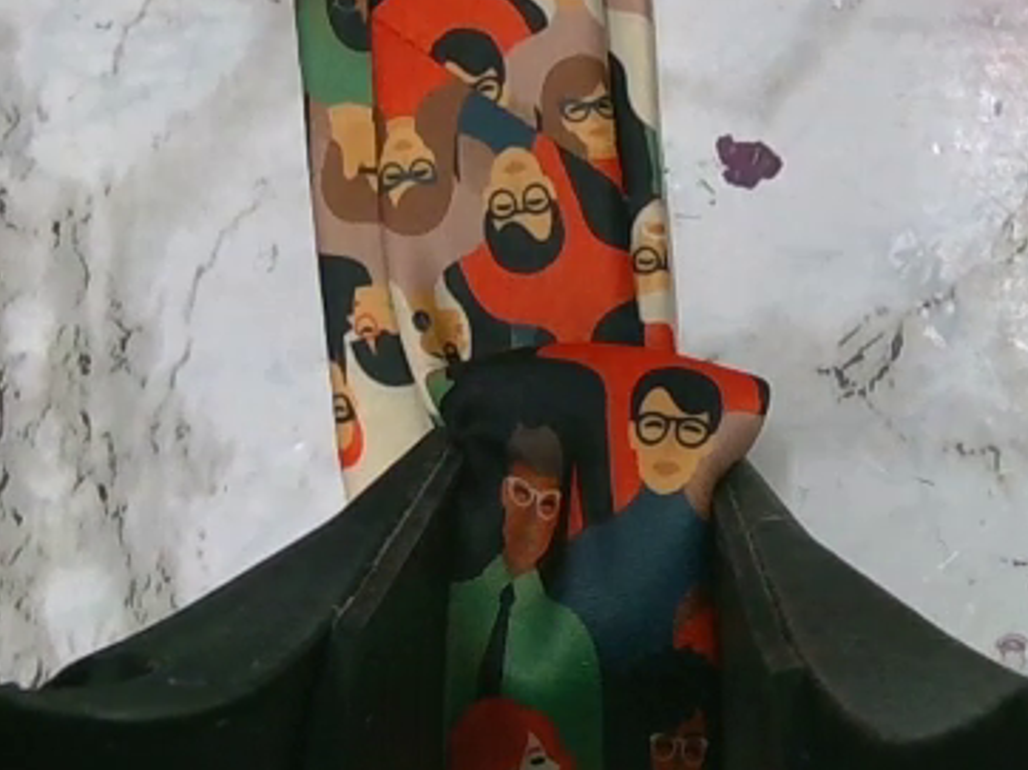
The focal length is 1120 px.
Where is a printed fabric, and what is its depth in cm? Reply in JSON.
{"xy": [472, 9], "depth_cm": 16.1}
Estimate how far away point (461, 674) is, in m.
0.126
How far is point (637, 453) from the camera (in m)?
0.126
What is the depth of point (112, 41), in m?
0.174
